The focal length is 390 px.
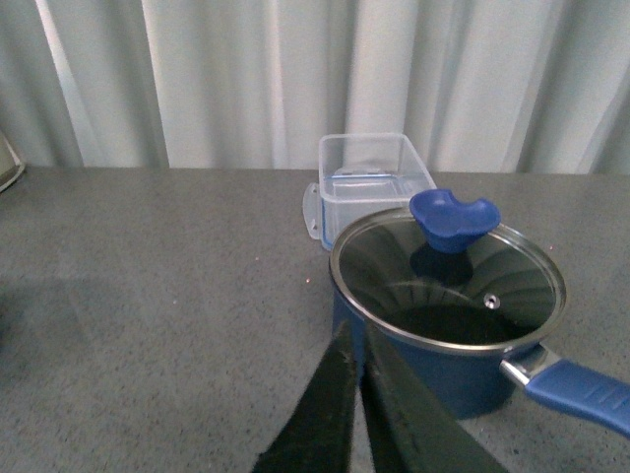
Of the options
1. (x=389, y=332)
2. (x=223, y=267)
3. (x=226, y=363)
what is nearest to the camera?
(x=389, y=332)

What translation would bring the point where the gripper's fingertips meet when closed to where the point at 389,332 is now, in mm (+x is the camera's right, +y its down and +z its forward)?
(38, 34, 142)

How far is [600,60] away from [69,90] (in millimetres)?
813

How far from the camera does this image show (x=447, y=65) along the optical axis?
1.953ft

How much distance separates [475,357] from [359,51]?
48.1 cm

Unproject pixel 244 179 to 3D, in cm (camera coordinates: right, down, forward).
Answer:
(-11.8, -10.2, 65.5)

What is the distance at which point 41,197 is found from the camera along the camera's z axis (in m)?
0.59

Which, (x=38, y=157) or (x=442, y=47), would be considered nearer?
(x=442, y=47)

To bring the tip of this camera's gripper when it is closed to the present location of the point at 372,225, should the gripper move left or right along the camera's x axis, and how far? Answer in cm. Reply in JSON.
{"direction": "right", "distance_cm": 4.2}

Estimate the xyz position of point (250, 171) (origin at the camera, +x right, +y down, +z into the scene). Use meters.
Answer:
(-0.112, -0.120, 0.679)

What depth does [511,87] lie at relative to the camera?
0.59m

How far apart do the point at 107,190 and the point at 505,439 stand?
0.61 meters

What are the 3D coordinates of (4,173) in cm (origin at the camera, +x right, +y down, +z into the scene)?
(-48.6, -10.5, 60.7)

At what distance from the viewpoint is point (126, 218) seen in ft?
1.79

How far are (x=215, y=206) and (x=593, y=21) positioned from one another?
61.5 cm

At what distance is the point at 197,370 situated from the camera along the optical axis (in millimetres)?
327

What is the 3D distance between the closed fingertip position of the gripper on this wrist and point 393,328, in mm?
149

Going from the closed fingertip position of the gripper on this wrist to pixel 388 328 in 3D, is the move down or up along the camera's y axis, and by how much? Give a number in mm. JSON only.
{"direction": "down", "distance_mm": 31}

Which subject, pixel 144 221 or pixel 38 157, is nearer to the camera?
pixel 144 221

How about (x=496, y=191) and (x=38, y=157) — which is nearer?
(x=496, y=191)

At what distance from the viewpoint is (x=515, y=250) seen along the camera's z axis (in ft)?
1.02

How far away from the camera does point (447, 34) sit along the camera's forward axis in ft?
1.87

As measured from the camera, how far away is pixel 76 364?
331 millimetres

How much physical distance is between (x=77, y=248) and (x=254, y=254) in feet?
0.73

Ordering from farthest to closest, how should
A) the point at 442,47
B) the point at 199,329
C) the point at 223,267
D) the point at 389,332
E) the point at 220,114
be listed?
the point at 220,114 → the point at 442,47 → the point at 223,267 → the point at 199,329 → the point at 389,332

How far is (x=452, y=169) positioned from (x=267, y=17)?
15.26 inches

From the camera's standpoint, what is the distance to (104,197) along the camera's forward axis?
59.6 cm
